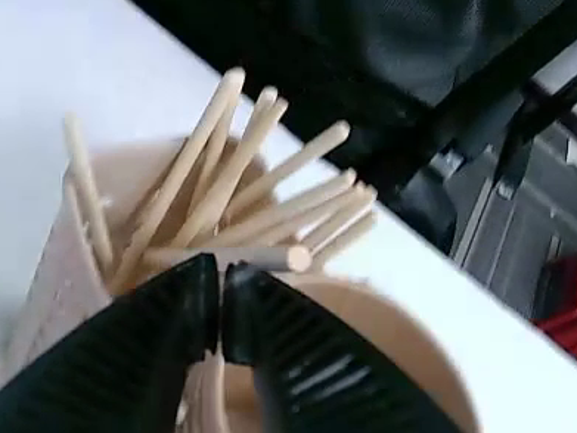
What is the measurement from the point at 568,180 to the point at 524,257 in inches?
14.28

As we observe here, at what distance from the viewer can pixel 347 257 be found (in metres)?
0.451

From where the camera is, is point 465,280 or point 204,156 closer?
point 204,156

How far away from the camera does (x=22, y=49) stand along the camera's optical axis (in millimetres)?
421

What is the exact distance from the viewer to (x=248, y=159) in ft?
0.859

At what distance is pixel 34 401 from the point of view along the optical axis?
0.092 meters

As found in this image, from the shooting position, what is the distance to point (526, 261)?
1643mm

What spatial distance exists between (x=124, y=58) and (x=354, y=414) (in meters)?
0.406

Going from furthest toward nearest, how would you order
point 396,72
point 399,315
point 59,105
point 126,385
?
point 396,72 → point 59,105 → point 399,315 → point 126,385

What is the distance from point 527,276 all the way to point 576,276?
102 mm

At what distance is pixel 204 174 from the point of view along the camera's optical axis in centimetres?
26.3

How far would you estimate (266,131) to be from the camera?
0.261 metres

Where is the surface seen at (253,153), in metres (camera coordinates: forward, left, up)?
(0.262, 0.014, 0.025)

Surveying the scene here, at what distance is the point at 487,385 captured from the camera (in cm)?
45.0

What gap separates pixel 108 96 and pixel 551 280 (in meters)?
1.432

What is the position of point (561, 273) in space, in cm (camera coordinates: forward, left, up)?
(165.3, -64.4, -13.2)

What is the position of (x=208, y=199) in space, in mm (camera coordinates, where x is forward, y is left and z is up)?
(261, 31, 7)

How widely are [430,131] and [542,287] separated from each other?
1069 mm

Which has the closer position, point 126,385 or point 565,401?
point 126,385

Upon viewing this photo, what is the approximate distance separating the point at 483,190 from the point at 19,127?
1.457 metres

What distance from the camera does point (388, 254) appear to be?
1.539 ft

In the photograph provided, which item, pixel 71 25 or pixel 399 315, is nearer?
pixel 399 315

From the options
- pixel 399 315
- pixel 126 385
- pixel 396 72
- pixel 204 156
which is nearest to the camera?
pixel 126 385
